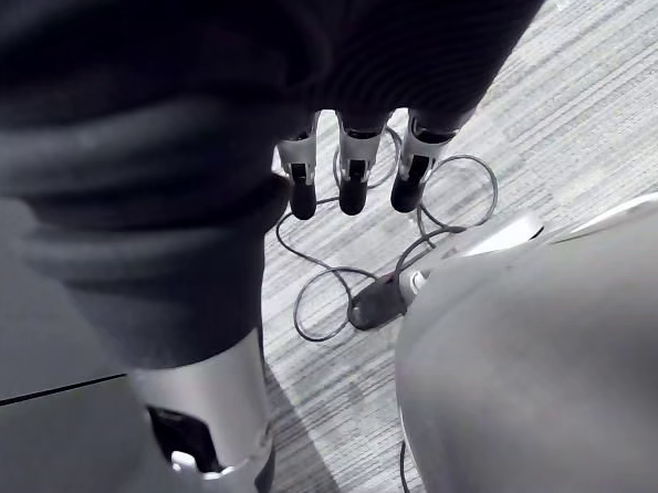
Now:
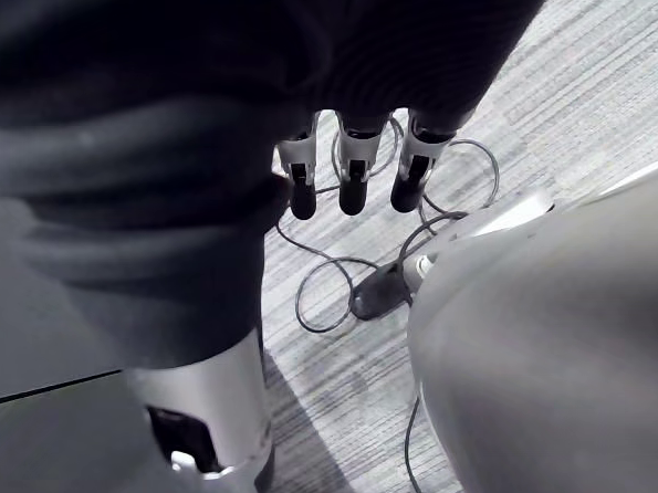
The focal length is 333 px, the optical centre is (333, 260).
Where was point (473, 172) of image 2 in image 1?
[472, 187]
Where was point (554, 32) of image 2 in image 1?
[554, 53]
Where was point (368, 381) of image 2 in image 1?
[365, 392]
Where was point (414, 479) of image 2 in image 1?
[408, 492]
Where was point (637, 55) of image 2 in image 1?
[634, 77]
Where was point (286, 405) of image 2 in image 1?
[283, 413]
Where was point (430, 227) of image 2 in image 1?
[429, 239]
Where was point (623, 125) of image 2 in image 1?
[619, 144]
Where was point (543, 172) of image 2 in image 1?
[541, 189]
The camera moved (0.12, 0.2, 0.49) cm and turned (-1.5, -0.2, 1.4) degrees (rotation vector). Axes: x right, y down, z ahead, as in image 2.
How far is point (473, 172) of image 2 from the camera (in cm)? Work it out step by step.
Match in image 1: (472, 187)
Lens distortion: small
With the camera's turn undone = (472, 187) rotated by (1.5, 0.2, -1.4) degrees = (472, 174)
Disparity in y = 174 − 172 = 2 px, too small to triangulate
Depth ≈ 52.5 cm
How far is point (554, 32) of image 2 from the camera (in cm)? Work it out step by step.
Match in image 1: (554, 53)
Lens distortion: small
With the camera's turn undone = (554, 53) rotated by (1.5, 0.2, -1.4) degrees = (554, 35)
Disparity in y = 35 − 32 = 3 px, too small to triangulate
Depth ≈ 50.4 cm
